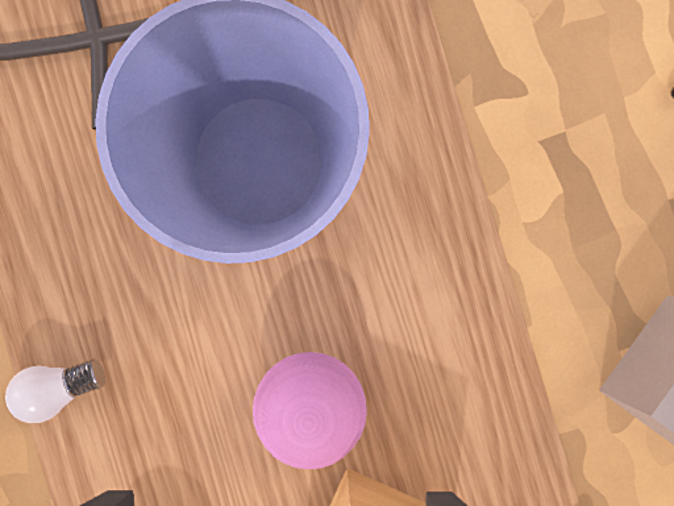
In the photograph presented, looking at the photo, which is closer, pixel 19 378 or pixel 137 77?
pixel 137 77

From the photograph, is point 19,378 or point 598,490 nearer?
point 19,378

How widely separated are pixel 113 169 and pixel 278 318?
10.0 centimetres

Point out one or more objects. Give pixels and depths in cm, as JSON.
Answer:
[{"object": "cup", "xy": [232, 128], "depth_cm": 26.7}, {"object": "bulb", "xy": [50, 389], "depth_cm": 25.1}, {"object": "ball", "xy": [310, 410], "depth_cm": 22.8}]

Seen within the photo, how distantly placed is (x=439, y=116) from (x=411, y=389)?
0.113 m

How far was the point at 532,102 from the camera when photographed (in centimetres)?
27.4

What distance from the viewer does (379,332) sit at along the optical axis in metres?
0.271

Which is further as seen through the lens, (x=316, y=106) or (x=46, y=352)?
(x=46, y=352)

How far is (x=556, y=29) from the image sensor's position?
274 millimetres

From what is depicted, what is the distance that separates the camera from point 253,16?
20.4 cm

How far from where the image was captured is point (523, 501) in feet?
0.890

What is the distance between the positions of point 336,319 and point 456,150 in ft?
0.279

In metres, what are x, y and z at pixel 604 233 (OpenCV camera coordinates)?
(0.111, -0.008, 0.274)

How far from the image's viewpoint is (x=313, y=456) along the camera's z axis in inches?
9.13

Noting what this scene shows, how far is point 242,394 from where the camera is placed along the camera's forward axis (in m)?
0.270

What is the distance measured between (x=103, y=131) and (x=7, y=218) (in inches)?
4.00

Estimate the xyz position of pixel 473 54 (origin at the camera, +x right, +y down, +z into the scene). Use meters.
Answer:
(0.056, -0.082, 0.273)

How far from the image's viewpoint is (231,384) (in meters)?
0.270
